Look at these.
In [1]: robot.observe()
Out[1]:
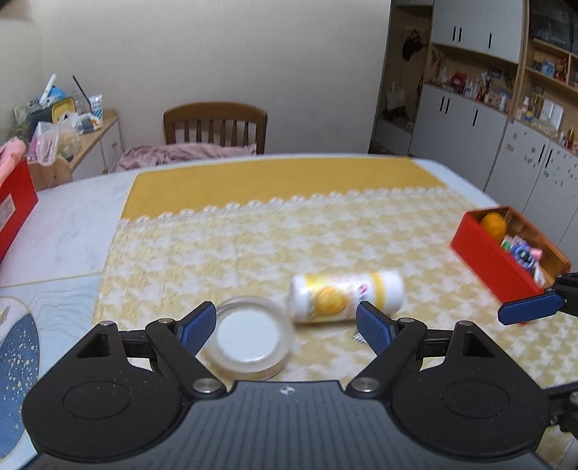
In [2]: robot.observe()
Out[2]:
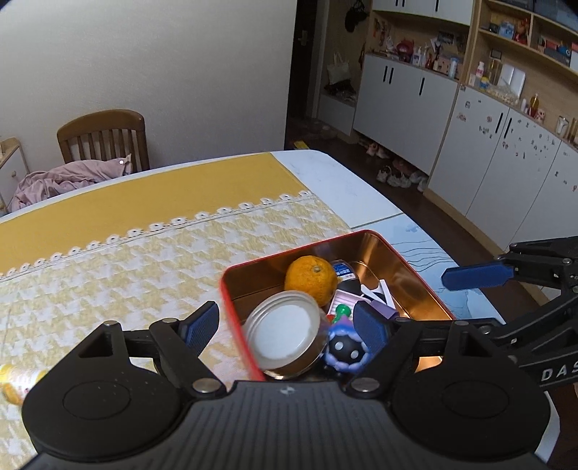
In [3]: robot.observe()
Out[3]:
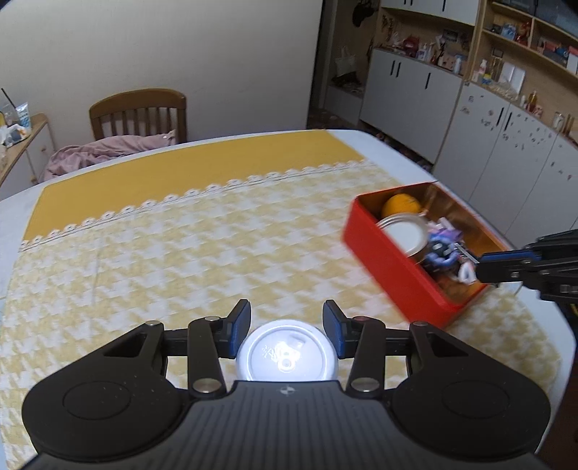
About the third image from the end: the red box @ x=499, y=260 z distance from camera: 28.2 cm
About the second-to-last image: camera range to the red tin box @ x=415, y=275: 25.7 cm
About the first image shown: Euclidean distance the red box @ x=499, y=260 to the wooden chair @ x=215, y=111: 106.5 cm
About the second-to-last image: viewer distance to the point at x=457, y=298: 31.7 cm
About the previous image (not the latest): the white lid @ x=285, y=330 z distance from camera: 21.6 cm
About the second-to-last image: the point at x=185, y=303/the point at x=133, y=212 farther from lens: The point at x=133, y=212
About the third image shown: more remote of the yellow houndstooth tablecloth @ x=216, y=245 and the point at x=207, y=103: The point at x=207, y=103
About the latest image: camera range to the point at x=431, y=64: 161.7 cm
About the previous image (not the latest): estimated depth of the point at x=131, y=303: 27.0 cm
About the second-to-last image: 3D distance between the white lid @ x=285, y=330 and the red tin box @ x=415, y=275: 14.6 cm
